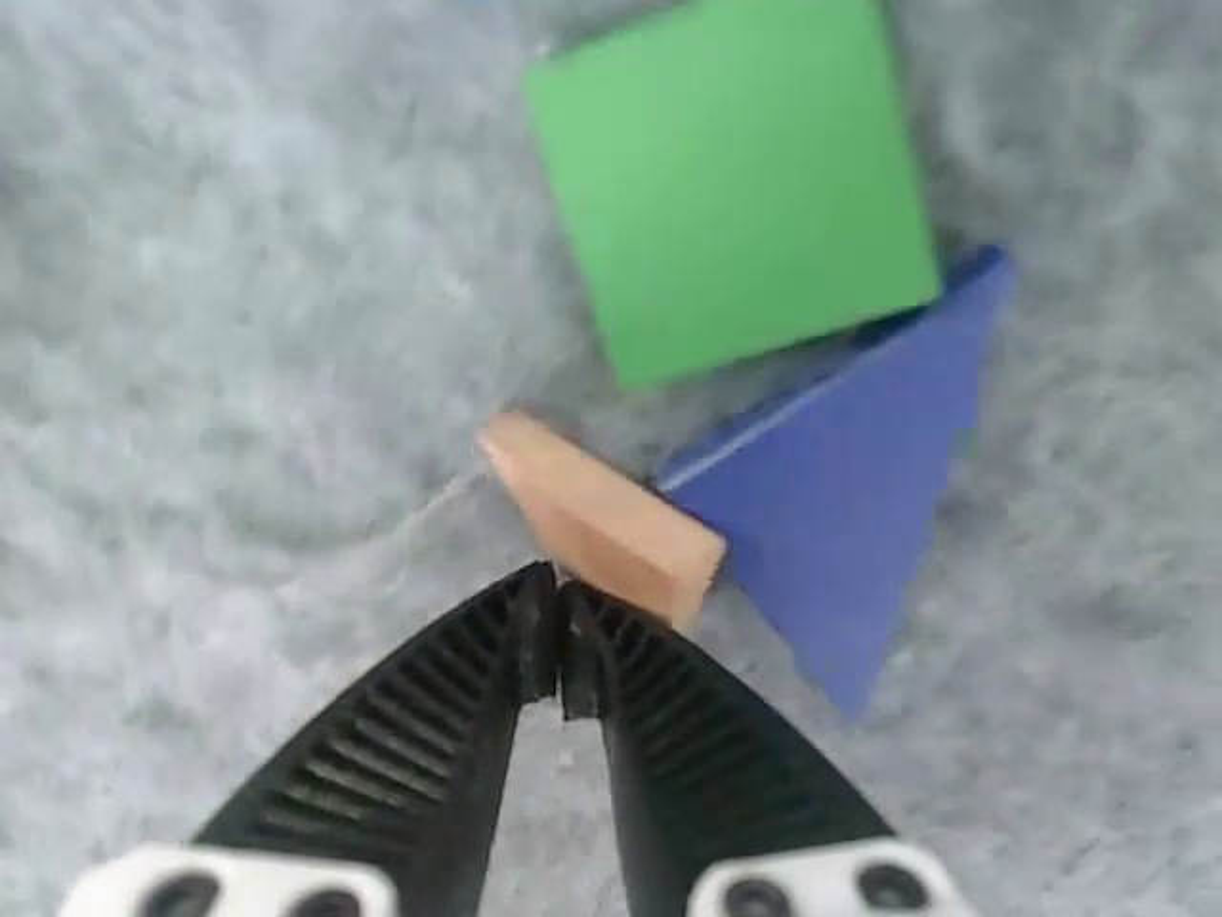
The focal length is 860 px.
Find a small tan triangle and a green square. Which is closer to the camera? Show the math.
Small tan triangle: pixel (617, 535), depth ≈ 11.3 cm
Green square: pixel (722, 142), depth ≈ 8.9 cm
Compare the depths: 8.9 < 11.3
Closer: green square
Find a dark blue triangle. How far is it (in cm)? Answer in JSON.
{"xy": [821, 486], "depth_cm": 11.0}
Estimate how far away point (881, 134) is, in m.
0.088
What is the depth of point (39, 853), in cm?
15.8
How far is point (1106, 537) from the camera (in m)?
0.118
